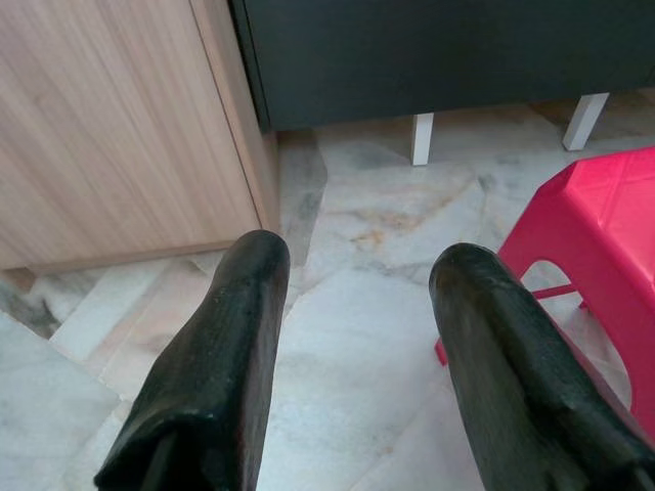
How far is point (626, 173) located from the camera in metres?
0.38

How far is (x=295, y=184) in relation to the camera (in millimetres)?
1060

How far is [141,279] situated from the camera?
0.90 metres

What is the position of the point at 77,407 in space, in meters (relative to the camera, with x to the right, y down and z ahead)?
(-0.450, 0.284, 0.732)

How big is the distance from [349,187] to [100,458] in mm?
744

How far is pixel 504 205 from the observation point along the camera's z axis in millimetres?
966

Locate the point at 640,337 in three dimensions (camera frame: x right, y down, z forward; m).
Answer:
(0.232, 0.068, 0.311)

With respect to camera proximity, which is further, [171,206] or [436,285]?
[171,206]

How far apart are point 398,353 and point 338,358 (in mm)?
110

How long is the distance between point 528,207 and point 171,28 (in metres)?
0.47

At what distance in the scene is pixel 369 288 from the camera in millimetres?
847

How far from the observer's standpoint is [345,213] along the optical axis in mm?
986

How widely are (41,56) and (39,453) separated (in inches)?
24.34

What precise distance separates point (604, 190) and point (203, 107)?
508mm

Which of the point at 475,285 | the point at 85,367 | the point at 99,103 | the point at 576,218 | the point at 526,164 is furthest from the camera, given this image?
the point at 526,164

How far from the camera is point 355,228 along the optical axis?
3.126ft

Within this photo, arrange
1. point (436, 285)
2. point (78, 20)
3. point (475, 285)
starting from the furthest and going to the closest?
point (78, 20), point (436, 285), point (475, 285)

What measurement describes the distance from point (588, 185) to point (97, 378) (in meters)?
0.82

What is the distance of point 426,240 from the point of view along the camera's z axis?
0.91 m

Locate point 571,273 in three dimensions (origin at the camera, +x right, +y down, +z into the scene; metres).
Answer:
(0.219, 0.024, 0.379)

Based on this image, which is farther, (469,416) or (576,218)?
(576,218)

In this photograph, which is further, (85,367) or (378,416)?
(85,367)

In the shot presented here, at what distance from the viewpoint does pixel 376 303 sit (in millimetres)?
825
